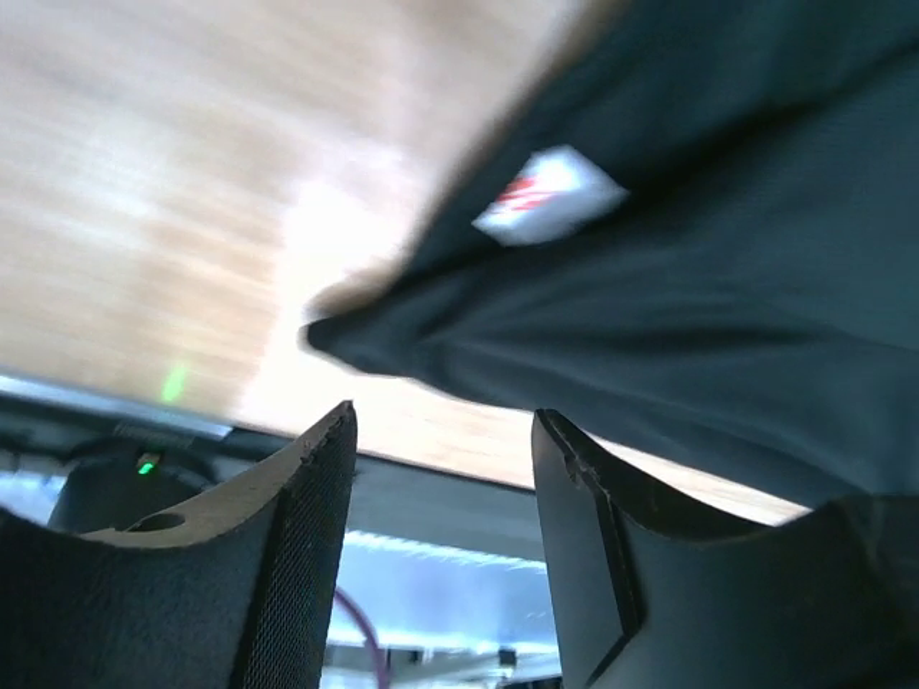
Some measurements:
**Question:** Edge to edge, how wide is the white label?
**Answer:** About 1.3 in.

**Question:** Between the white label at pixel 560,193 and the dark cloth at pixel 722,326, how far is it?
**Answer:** About 3.2 in.

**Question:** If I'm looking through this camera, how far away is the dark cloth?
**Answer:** About 7.5 in.

